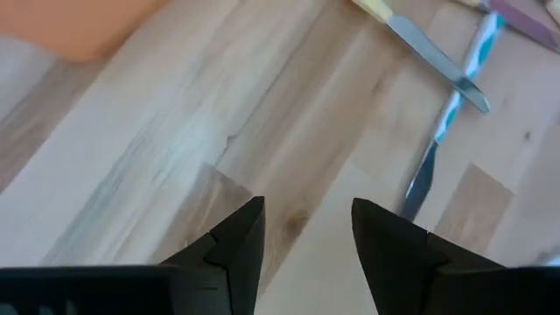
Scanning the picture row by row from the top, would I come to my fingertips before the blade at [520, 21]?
No.
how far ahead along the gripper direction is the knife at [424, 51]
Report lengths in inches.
About 5.7 in.
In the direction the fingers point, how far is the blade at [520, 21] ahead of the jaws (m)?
It's 0.171 m.
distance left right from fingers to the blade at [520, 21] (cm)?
I'd say 19.2 cm right.
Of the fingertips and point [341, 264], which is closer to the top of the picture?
The fingertips are closer to the top edge than point [341, 264].
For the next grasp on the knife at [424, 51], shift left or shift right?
From what I can see, right.
